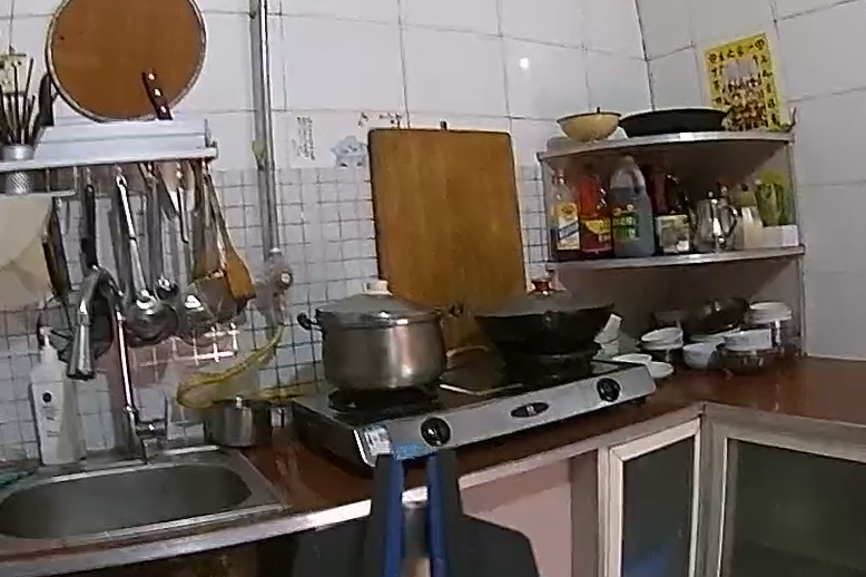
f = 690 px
i want the gas stove seen at (x=478, y=402) where the pot seen at (x=380, y=341) is. how far left/right, up/down and forward/back in camera terms?
Left: 181mm / up: 115mm / forward: 2mm
So the gripper opens to 100mm. Is the pot seen at (x=380, y=341) too wide for it? (yes/no)
Yes
